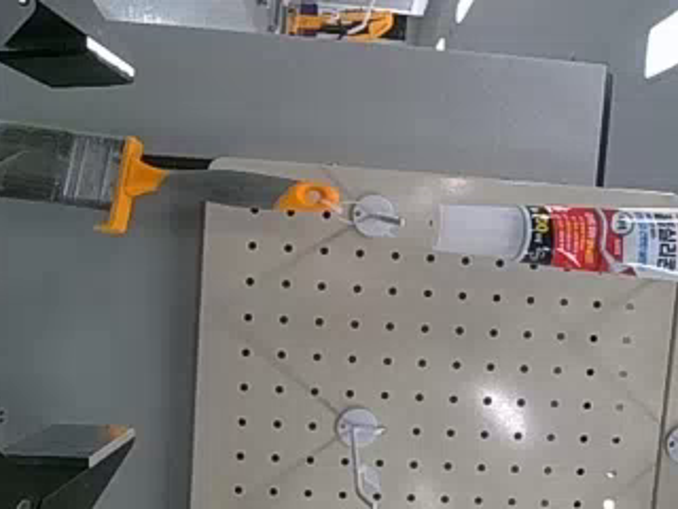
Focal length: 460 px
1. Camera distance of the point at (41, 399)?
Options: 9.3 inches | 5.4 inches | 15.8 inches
15.8 inches
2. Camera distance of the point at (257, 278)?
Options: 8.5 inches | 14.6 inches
14.6 inches
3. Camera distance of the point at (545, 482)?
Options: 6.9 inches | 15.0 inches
15.0 inches
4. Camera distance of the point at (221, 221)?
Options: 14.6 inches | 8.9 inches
14.6 inches
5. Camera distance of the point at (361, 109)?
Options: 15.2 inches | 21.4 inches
15.2 inches
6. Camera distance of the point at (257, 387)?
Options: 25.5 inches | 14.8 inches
14.8 inches
